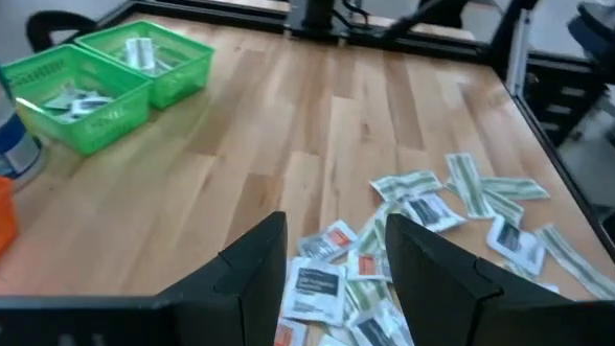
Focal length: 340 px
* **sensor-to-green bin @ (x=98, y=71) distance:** 17 inches
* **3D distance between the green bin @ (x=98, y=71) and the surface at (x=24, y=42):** 101 inches
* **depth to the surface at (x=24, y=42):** 89 inches
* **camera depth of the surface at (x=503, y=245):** 14 inches
